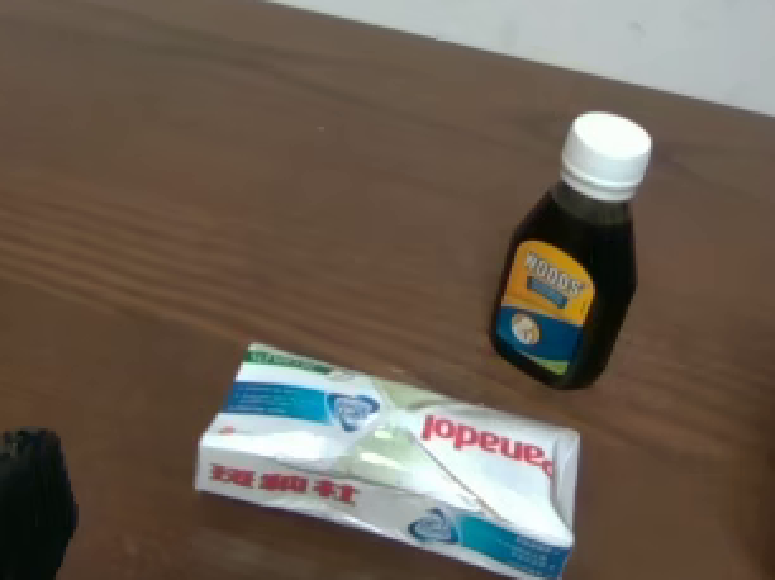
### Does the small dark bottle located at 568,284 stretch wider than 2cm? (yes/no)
Yes

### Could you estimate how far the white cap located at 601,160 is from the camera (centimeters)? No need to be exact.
29cm from the camera.

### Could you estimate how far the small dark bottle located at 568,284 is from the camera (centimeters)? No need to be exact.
About 31cm.

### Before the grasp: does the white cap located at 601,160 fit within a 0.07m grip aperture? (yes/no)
Yes

